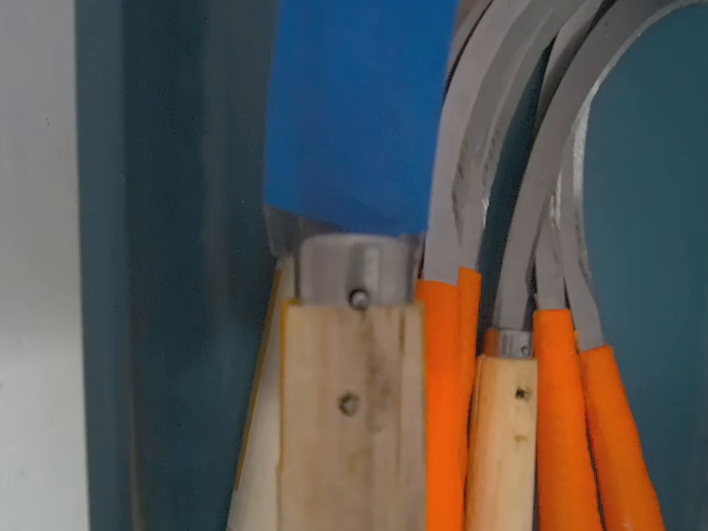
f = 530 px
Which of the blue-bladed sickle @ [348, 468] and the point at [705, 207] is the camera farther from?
The point at [705, 207], by depth.

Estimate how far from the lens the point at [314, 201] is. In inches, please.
3.3 in from the camera.

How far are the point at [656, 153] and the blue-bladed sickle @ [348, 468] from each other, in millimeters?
It's about 198 mm.

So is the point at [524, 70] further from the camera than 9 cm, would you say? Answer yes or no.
Yes.

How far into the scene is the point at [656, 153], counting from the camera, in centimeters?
Somewhere near 22.2 cm.

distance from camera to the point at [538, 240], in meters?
Depth: 0.191 m.

